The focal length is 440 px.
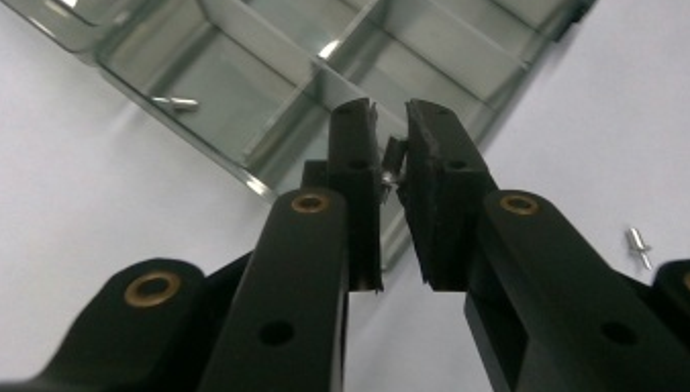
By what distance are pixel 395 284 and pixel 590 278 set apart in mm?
136

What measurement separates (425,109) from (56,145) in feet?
0.546

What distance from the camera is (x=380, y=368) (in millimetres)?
188

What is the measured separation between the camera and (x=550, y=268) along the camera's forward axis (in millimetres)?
63

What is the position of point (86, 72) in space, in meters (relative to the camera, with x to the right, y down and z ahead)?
(-0.113, -0.054, 0.196)

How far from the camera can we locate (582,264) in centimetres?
6.4

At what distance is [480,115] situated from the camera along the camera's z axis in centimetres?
20.8

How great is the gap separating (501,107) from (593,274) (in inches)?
6.39

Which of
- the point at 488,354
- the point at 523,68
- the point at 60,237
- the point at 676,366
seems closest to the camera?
the point at 676,366

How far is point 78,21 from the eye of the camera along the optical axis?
17.8 centimetres

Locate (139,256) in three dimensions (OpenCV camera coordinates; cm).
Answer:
(-8.5, 2.5, 18.8)

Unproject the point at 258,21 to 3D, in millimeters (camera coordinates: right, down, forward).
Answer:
(-32, -65, 163)

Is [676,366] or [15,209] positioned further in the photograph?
[15,209]

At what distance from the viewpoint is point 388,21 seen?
199 mm

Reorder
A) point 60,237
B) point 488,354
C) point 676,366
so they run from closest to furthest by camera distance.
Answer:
point 676,366, point 488,354, point 60,237

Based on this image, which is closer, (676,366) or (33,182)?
(676,366)

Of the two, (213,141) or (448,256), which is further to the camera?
(213,141)

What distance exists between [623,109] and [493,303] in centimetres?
18.7

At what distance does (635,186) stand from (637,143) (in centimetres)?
2.2

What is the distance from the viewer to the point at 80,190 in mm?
189

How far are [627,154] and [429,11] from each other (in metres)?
0.124

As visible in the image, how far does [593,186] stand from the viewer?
0.681ft

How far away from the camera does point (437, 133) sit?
9.3 centimetres
